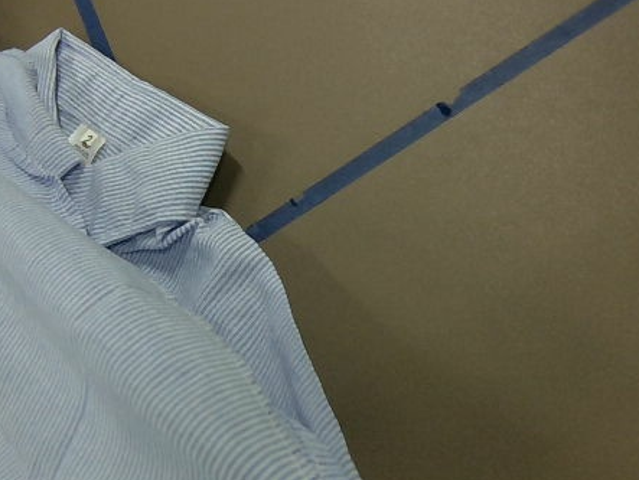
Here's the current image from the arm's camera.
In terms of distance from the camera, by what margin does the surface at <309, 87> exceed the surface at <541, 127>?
5.2 cm.

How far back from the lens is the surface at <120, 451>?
23.6 cm.

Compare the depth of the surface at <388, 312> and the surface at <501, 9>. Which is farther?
The surface at <501, 9>.

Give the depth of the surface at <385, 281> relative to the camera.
26.1 cm.

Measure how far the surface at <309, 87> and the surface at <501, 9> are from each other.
9.1 cm.

